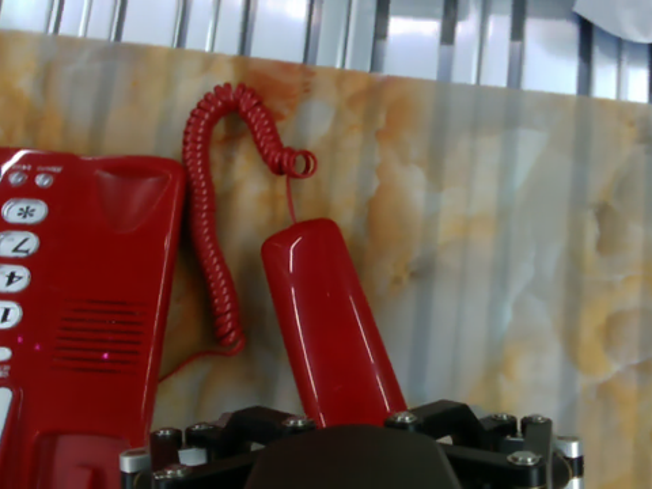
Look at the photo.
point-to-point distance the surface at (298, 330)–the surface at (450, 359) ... 3.4 inches
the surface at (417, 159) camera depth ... 13.7 inches
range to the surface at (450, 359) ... 12.9 inches
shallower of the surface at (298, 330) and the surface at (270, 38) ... The surface at (298, 330)
